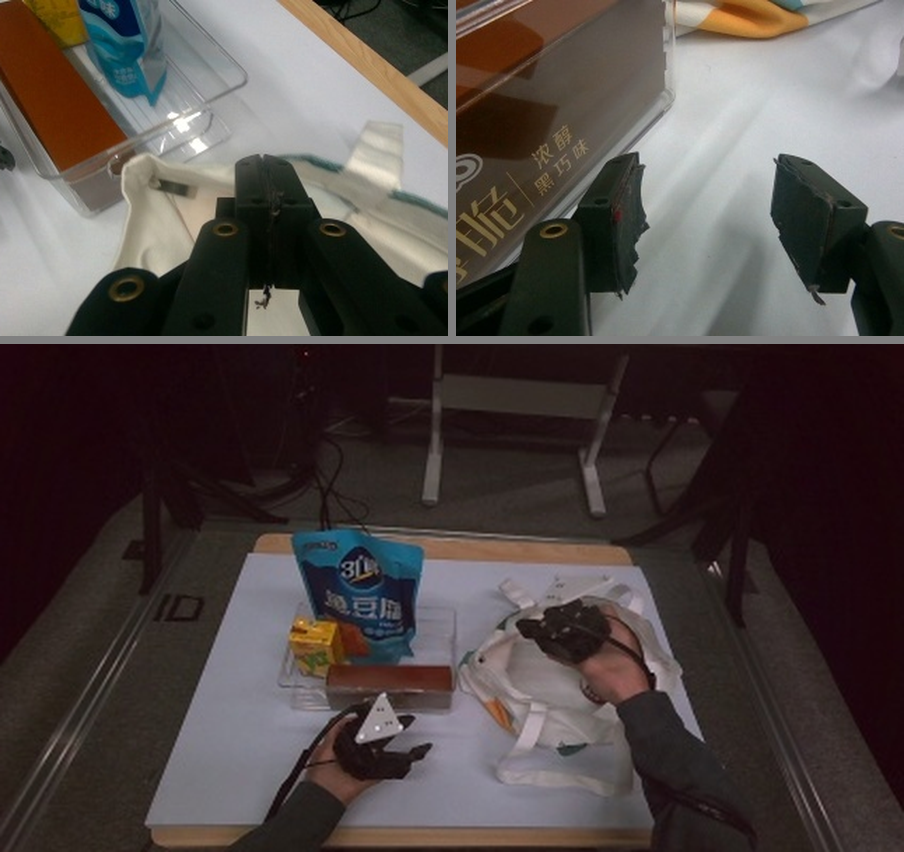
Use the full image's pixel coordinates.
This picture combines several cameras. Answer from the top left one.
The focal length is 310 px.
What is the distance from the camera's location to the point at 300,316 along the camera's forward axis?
225 millimetres

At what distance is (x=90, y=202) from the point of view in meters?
0.223

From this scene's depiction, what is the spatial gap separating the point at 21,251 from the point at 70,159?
0.090 metres

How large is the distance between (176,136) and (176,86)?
2.44 inches

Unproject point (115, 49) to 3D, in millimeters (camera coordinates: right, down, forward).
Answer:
(-86, -94, 243)

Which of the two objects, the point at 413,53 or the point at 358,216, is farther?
the point at 413,53

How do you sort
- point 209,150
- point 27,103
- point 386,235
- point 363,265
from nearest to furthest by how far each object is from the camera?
1. point 363,265
2. point 386,235
3. point 27,103
4. point 209,150

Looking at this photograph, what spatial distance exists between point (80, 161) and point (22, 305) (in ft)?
0.361

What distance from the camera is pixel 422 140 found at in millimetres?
325

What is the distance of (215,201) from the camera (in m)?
0.198

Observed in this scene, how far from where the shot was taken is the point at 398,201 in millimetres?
138

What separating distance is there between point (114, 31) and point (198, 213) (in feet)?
0.486

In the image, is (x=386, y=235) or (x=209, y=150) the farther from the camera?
(x=209, y=150)

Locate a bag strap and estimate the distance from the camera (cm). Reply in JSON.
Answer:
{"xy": [375, 150], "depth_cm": 15.5}

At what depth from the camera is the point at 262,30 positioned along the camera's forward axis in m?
0.376

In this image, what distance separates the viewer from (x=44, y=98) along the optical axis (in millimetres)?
218

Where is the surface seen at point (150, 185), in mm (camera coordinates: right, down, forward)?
(-44, 10, 183)

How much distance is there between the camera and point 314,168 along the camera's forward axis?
0.155 meters
